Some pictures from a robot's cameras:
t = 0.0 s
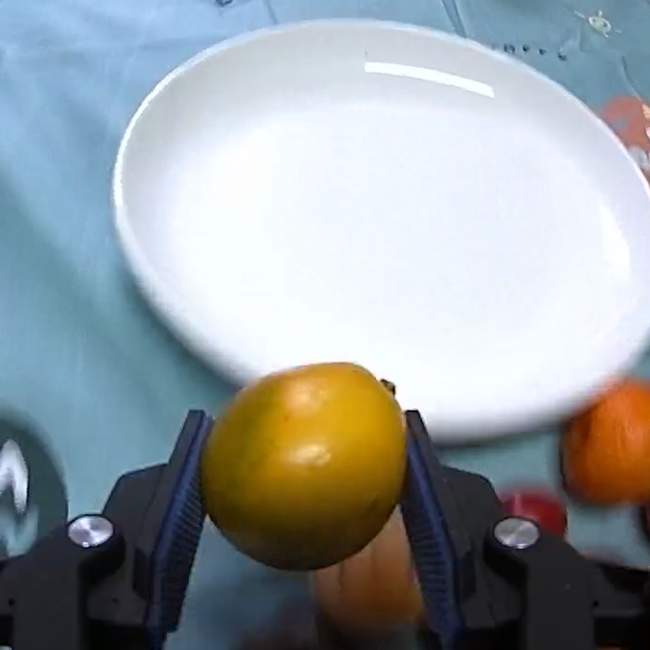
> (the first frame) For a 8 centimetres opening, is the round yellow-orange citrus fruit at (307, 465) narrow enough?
Yes
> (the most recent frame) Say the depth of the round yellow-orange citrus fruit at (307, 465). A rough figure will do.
9 centimetres
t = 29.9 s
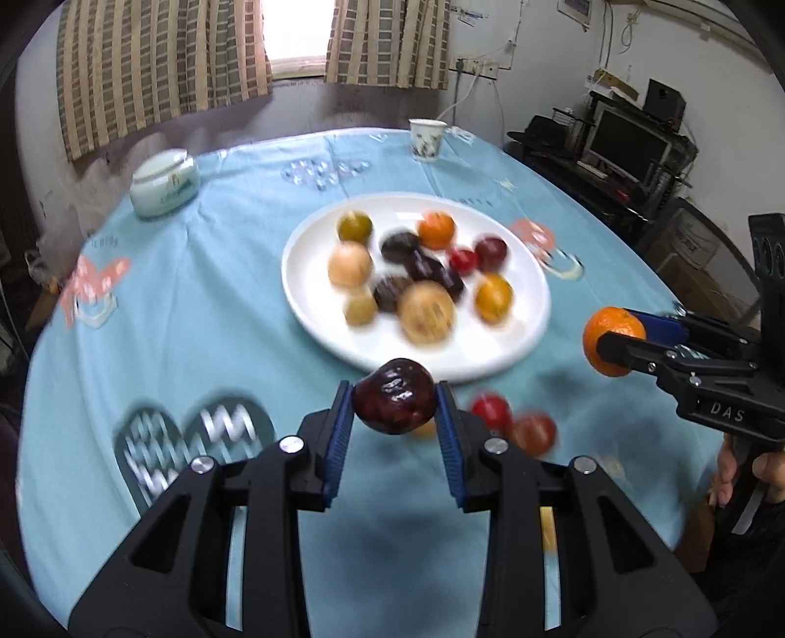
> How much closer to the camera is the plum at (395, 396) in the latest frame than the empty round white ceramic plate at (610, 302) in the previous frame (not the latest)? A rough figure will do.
13 centimetres
